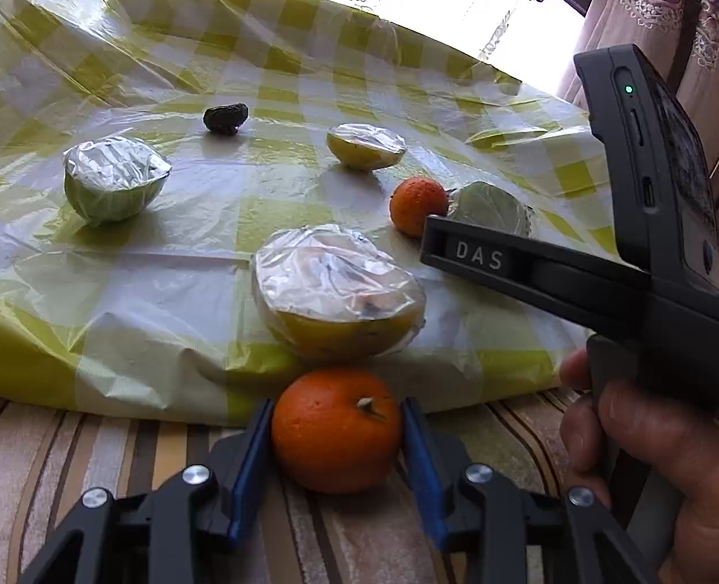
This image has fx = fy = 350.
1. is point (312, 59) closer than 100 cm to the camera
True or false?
True.
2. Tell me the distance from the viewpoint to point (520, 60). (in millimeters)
607 mm.
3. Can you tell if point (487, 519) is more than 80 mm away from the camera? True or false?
False.
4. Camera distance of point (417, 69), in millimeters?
583 mm.
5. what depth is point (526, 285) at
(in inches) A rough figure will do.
4 in.
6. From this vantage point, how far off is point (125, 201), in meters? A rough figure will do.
0.14 m.
